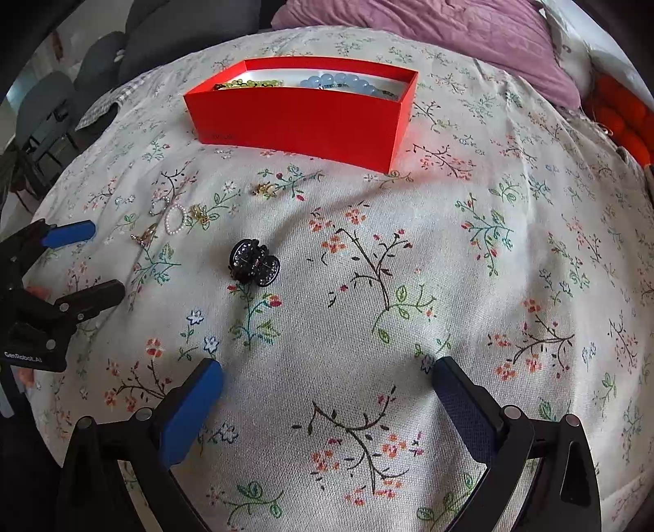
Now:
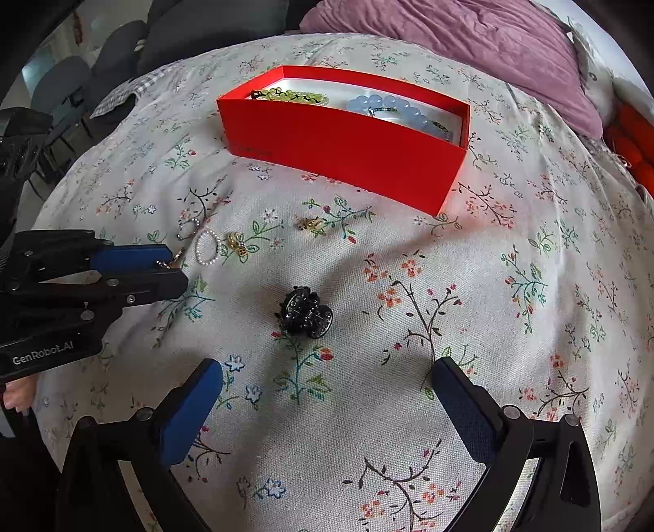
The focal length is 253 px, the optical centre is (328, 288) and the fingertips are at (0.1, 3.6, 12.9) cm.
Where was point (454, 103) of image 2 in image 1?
[402, 71]
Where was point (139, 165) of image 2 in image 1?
[121, 163]
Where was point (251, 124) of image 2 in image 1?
[216, 113]
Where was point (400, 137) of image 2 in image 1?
[345, 103]
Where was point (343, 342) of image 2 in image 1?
[290, 288]
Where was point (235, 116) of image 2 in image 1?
[200, 108]
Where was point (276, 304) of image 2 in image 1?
[228, 257]
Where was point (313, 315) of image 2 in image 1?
[260, 264]
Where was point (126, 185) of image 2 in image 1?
[109, 183]
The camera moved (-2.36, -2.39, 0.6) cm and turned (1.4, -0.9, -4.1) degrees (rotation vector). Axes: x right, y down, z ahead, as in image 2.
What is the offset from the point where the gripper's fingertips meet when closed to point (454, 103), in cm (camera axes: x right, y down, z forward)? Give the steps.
Same point in image 1: (402, 71)
Lens distortion: too large to triangulate
Depth ≈ 14.3 cm
Right of the camera ≈ 10.2 cm
Down from the camera ≈ -14.8 cm
Offset = (right, down, depth) - fingertips = (10.2, -14.8, 14.3) - (0.1, 3.6, 12.9) = (10.1, -18.4, 1.4) cm
Between the fingers? no
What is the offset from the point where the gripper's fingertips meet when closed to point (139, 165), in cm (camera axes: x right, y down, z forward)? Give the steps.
Same point in image 1: (121, 163)
Lens distortion: too large to triangulate
Depth ≈ 18.5 cm
Right of the camera ≈ -19.5 cm
Down from the camera ≈ -12.7 cm
Offset = (right, down, depth) - fingertips = (-19.5, -12.7, 18.5) - (0.1, 3.6, 12.9) = (-19.6, -16.3, 5.6) cm
Between the fingers? no
